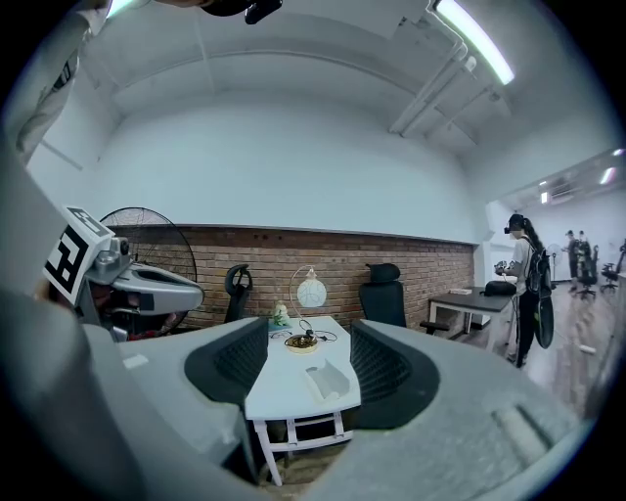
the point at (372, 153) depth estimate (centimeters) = 128.7
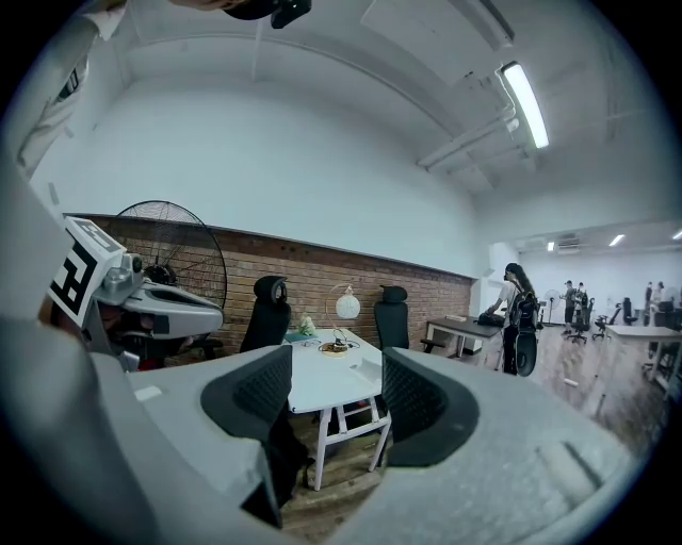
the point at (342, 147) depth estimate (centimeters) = 129.8
